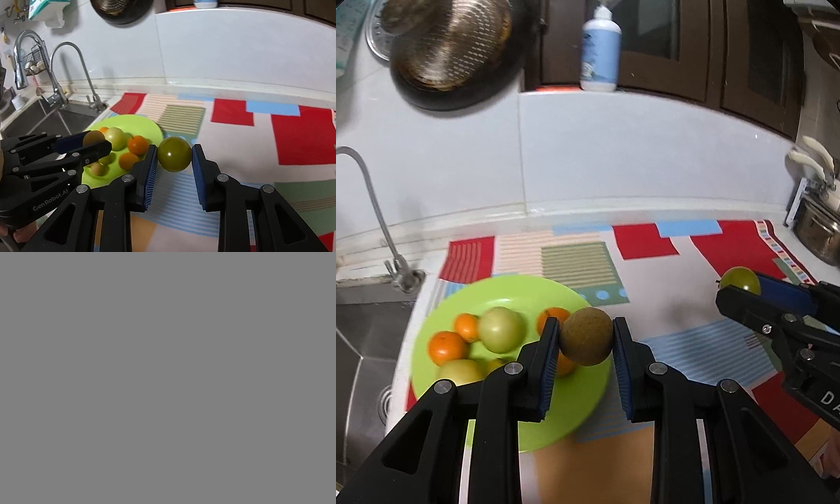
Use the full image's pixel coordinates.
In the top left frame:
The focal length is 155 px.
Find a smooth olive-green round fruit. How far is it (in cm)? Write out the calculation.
Position in the image: (173, 153)
Opposite edges: (174, 136), (174, 172)
Span in pixels = 172 - 136 = 36 px
Physical span ≈ 2.7 cm
Depth = focal length * physical span / span in pixels = 155 * 2.7 / 36 = 11.6 cm
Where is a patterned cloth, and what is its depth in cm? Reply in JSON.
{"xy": [297, 135], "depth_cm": 26.3}
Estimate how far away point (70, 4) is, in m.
0.381
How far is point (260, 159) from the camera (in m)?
0.244
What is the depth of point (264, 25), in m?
0.275
